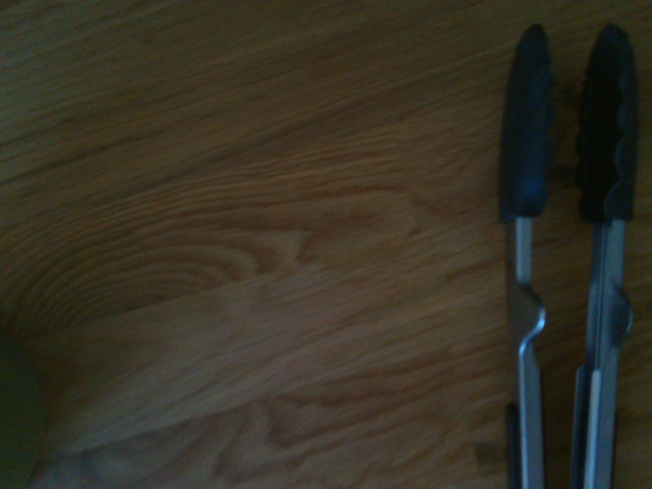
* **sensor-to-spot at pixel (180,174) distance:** 0.275 m
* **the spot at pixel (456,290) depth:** 0.257 m
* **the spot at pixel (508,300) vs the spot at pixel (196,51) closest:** the spot at pixel (508,300)
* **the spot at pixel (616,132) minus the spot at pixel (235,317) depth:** -0.037 m
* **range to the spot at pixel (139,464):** 0.261 m
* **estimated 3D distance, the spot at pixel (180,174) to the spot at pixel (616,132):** 0.178 m
